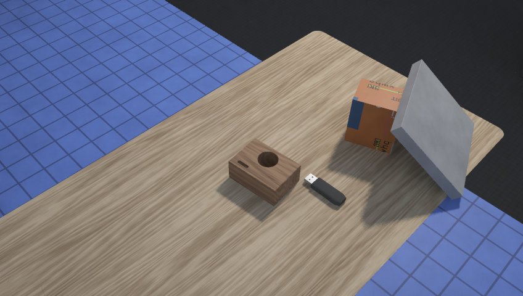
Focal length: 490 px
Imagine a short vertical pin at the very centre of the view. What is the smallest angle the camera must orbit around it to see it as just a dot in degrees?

About 43°

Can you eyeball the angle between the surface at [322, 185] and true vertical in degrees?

About 89°

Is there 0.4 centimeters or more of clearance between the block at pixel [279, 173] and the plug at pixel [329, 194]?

Yes

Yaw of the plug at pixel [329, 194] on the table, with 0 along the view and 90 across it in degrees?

About 48°

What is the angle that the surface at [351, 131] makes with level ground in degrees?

About 90°

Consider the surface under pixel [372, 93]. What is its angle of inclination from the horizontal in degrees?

About 0°

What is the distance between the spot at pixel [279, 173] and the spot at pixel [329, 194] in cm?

About 6.4 centimeters

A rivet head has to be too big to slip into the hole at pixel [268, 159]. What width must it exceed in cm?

About 2.5 centimeters

